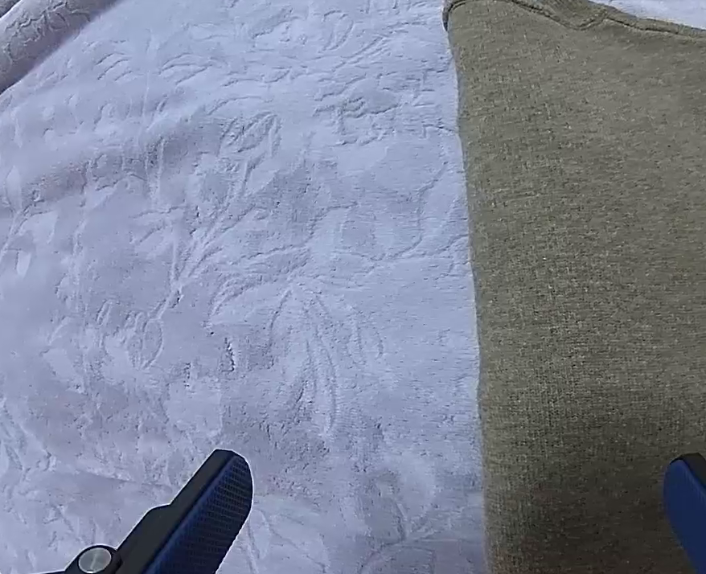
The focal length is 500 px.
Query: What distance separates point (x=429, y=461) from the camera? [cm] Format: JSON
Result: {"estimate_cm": 19.9}
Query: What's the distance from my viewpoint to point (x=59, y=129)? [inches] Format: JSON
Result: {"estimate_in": 11.7}
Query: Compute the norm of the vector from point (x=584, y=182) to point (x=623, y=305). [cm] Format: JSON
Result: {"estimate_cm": 4.7}
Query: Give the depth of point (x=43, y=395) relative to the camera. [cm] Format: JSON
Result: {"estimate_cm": 26.2}
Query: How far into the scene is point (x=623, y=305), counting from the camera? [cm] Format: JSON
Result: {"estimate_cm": 14.7}
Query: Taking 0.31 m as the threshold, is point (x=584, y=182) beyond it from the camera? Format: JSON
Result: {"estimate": false}
